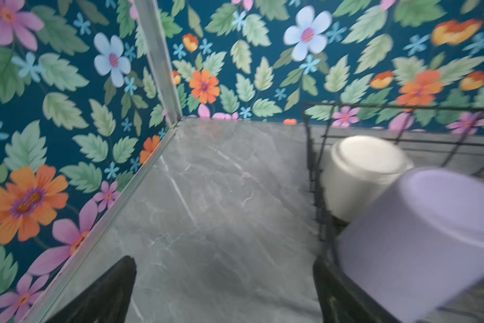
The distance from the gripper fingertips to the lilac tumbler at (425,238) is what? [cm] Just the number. 12.9
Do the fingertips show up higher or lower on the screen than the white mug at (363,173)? lower
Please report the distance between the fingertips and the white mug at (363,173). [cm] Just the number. 19.4
